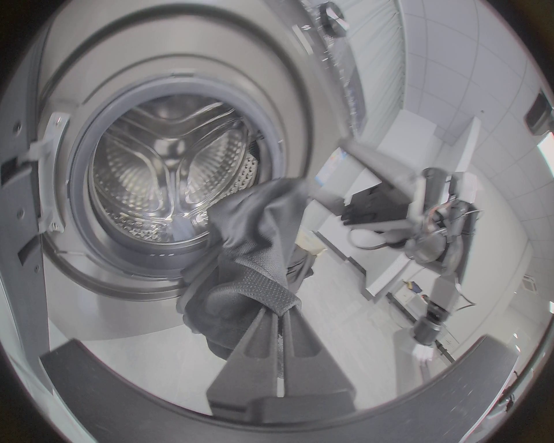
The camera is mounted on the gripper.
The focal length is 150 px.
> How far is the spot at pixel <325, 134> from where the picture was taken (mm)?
around 272 mm
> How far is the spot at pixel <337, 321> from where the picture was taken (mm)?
around 913 mm
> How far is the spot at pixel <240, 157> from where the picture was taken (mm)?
around 516 mm
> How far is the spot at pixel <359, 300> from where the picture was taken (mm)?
around 1420 mm
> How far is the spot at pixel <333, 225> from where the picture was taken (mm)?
around 2454 mm
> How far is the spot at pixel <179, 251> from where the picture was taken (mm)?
around 301 mm
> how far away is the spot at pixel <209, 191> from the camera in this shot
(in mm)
around 540 mm
